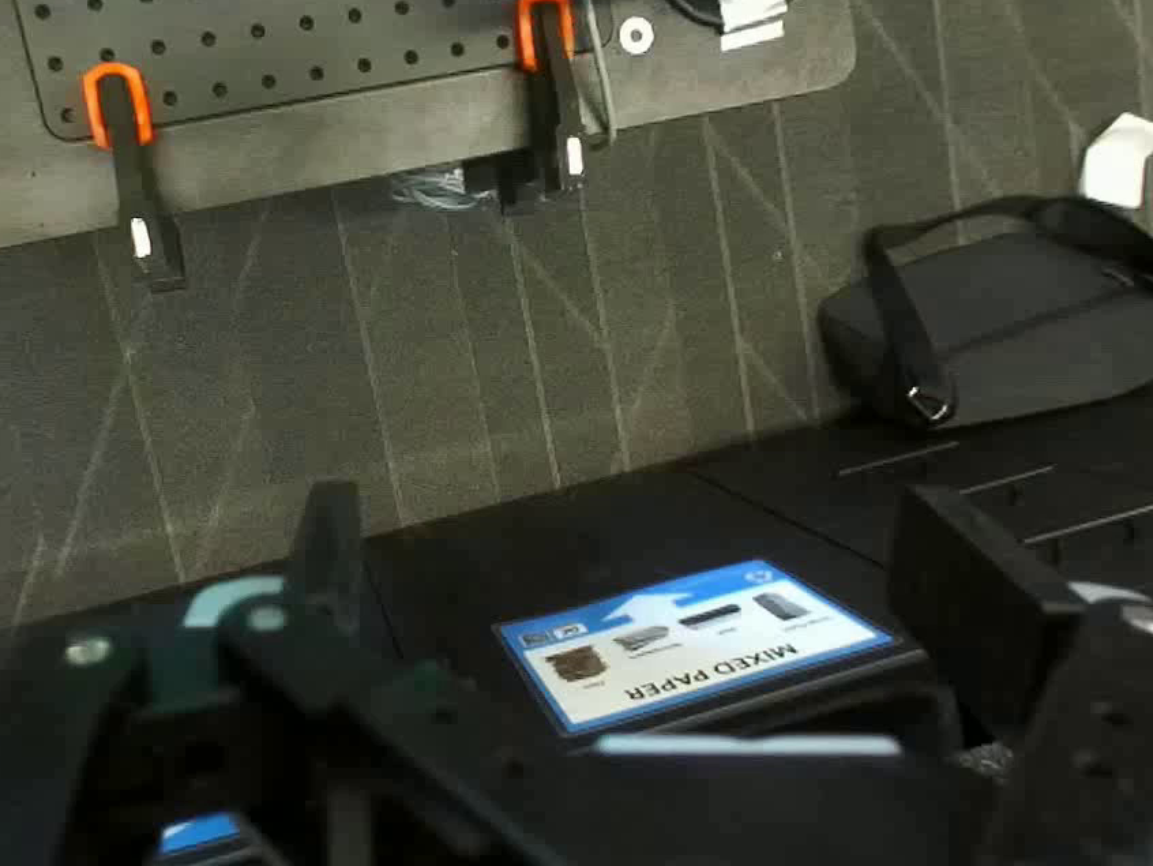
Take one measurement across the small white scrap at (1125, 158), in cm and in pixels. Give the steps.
Real size ≈ 10.2 cm
Endpoints: (1089, 140), (1147, 170)
Apparent size = sqrt((1147 - 1089)^2 + (170 - 140)^2) = 65 px
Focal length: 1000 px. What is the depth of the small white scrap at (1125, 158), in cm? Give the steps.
Depth = focal length * real size / apparent size = 1000 * 10.2 / 65 = 156.9 cm
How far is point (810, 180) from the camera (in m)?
1.416
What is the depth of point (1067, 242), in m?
1.421
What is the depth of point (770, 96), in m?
0.577
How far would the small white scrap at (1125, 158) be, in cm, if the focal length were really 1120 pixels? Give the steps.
Depth = focal length * real size / apparent size = 1120 * 10.2 / 65 = 175.8 cm
